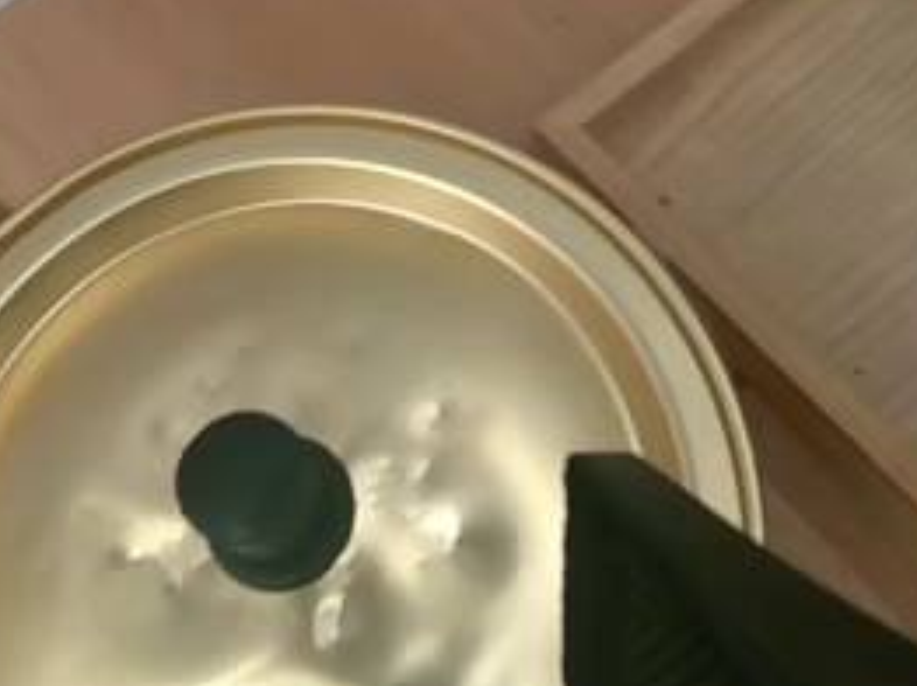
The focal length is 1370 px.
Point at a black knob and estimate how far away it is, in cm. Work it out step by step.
Location: (267, 495)
Opposite edges: (214, 550), (318, 446)
Apparent size = √((318 − 214)² + (550 − 446)²) = 147 px
Real size ≈ 2.4 cm
Depth = focal length × real size / apparent size = 1370 × 2.4 / 147 = 22.4 cm
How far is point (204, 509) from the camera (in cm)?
22.2
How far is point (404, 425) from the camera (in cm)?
24.8
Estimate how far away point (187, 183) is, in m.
0.281
